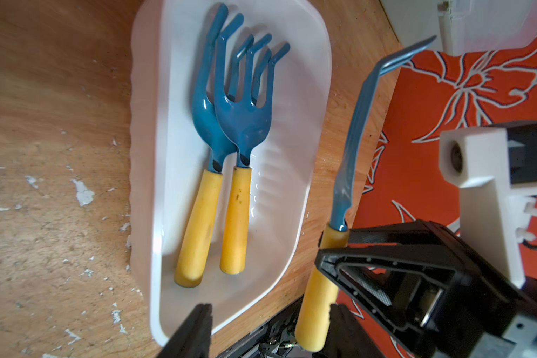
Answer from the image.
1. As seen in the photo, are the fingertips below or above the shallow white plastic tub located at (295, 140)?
Below
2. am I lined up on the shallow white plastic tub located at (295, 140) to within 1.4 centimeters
No
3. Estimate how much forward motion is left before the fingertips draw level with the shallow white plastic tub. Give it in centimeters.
17.5 centimeters
